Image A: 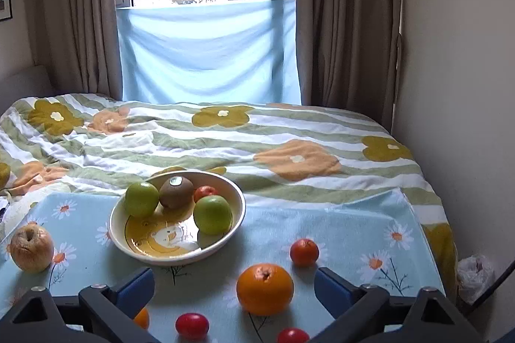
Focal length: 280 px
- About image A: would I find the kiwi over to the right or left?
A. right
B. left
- B
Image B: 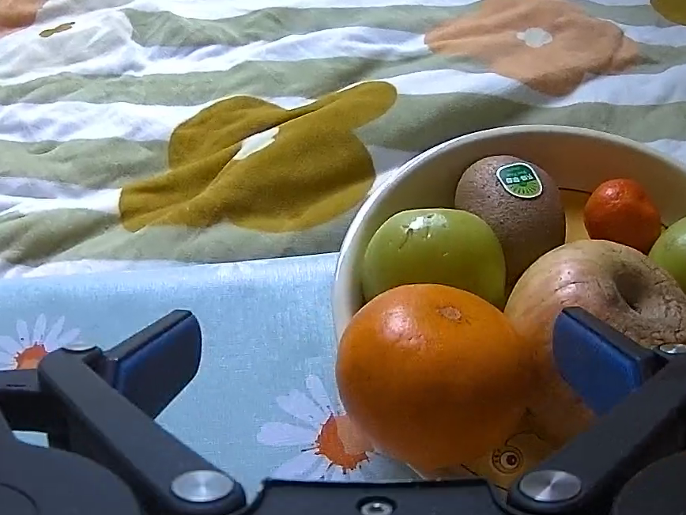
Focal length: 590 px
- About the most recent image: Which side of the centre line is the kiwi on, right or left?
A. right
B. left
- A
